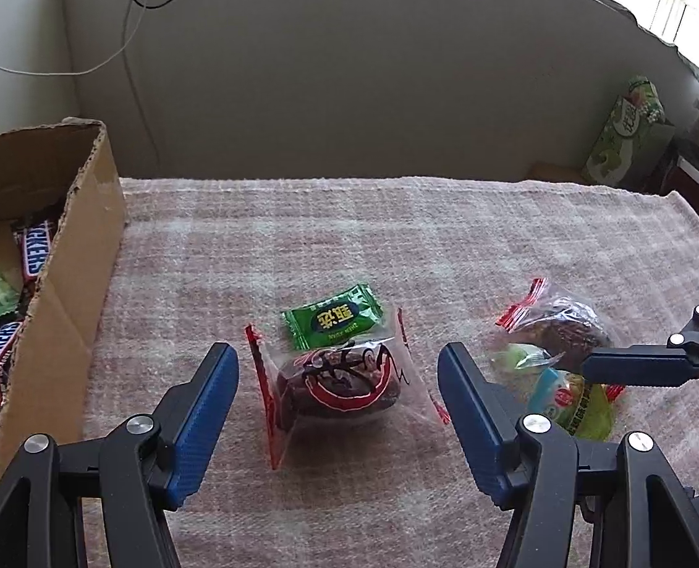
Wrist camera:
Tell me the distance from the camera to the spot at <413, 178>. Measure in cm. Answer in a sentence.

I'd say 26.7 centimeters.

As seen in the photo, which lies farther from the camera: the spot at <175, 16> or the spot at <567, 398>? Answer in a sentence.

The farther one is the spot at <175, 16>.

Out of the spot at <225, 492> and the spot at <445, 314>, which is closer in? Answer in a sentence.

The closer one is the spot at <225, 492>.

